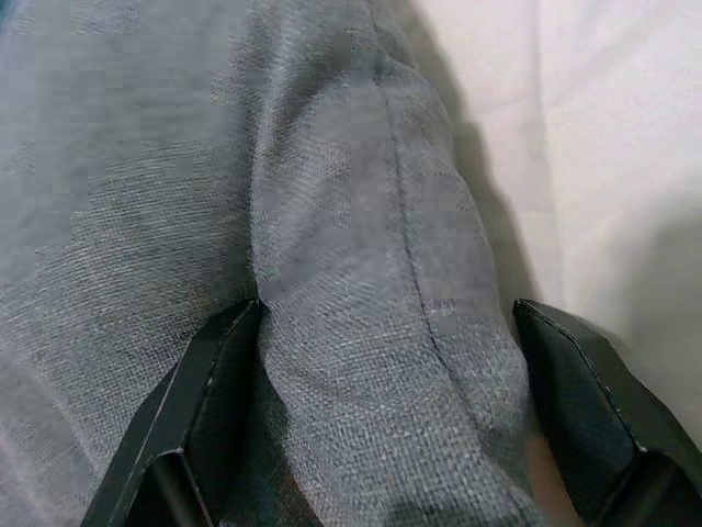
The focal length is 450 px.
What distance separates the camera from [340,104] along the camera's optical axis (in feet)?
0.335

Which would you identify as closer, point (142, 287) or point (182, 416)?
point (182, 416)

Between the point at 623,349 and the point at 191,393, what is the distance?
9.2cm

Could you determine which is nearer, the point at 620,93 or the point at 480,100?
the point at 620,93

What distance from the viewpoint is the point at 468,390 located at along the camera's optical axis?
7.0cm

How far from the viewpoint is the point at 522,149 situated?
0.126 m

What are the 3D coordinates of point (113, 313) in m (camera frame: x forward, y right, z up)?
(0.090, -0.048, -0.011)

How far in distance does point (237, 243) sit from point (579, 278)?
83 millimetres

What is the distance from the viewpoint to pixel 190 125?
0.342ft

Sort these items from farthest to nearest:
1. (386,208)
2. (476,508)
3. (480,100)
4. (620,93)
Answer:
(480,100) → (620,93) → (386,208) → (476,508)

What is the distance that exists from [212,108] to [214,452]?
0.250 feet

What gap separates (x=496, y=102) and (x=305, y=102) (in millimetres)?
62

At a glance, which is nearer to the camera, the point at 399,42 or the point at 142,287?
the point at 142,287

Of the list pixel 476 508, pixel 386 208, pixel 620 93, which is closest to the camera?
pixel 476 508

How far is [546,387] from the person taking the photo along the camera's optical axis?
0.299 feet

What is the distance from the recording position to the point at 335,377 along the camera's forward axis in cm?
7.7

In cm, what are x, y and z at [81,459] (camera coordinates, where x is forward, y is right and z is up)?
(9.3, -5.7, -4.2)

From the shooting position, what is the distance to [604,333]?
103 millimetres

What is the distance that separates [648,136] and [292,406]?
0.098 m

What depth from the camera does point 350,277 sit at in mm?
83

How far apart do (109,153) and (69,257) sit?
0.025m

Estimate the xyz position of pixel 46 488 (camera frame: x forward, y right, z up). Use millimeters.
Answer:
(97, -66, -50)

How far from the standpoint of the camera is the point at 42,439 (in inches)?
3.80
